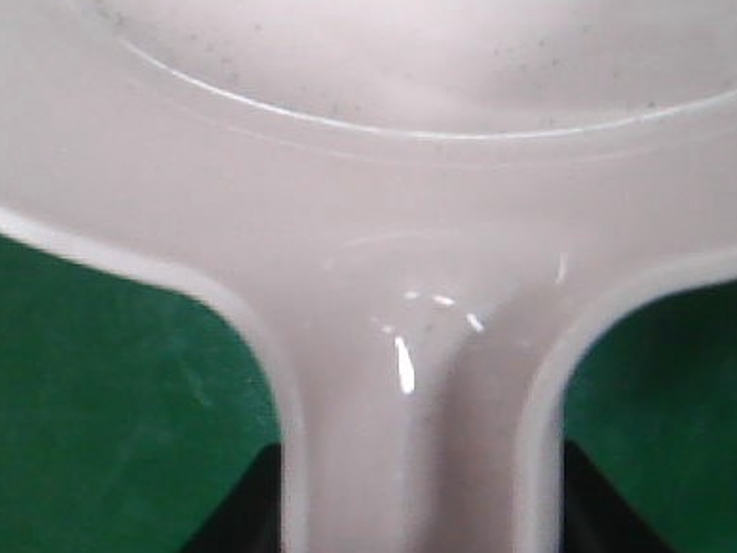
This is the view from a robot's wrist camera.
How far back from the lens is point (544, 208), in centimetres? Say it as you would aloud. thirteen centimetres
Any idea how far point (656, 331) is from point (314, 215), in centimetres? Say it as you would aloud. eight centimetres
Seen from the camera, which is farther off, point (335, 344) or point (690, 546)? point (690, 546)
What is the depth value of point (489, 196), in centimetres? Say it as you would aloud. fourteen centimetres
